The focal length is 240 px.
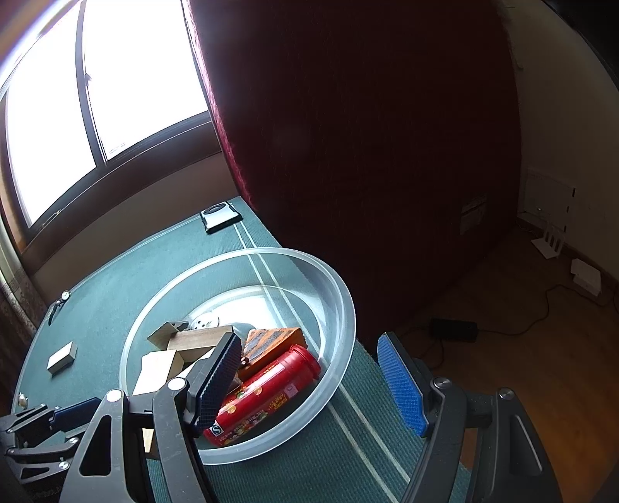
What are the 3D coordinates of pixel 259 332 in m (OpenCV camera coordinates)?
(-0.042, 0.049, 0.186)

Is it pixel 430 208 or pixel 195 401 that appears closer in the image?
pixel 195 401

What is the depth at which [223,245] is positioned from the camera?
0.380 metres

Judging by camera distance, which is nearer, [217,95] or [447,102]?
[217,95]

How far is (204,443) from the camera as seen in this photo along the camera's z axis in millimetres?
130

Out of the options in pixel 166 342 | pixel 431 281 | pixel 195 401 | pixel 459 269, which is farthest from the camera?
pixel 459 269

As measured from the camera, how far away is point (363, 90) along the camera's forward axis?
47.4 centimetres

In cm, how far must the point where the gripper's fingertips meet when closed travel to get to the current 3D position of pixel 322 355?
6.1

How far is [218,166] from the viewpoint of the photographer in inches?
26.26

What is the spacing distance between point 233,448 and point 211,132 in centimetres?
78.5

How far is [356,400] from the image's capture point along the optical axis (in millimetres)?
149

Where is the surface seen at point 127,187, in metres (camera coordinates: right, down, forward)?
(-0.593, -0.273, 0.564)

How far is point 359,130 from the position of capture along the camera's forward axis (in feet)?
1.716

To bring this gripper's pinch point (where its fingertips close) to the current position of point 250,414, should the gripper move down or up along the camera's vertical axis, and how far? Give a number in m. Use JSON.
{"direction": "down", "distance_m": 0.053}

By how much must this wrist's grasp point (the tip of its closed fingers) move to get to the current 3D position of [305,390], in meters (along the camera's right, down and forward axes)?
(-0.005, 0.047, 0.025)

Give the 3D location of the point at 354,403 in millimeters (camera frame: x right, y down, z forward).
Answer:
(31, 92, 148)

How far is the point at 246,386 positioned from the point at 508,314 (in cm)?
117.7

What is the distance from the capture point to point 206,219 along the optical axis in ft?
1.577

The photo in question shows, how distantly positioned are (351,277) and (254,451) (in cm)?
64.2

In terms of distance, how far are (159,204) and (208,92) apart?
1.265 ft

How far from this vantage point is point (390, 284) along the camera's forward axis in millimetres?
813

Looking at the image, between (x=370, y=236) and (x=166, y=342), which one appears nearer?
(x=166, y=342)

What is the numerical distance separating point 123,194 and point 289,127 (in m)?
0.574

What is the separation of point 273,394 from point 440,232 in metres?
0.897

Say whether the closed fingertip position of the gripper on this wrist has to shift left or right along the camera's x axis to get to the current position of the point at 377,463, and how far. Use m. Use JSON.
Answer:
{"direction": "right", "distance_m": 0.041}

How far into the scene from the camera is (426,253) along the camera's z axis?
2.728ft

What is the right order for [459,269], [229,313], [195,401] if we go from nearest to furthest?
[195,401] → [229,313] → [459,269]
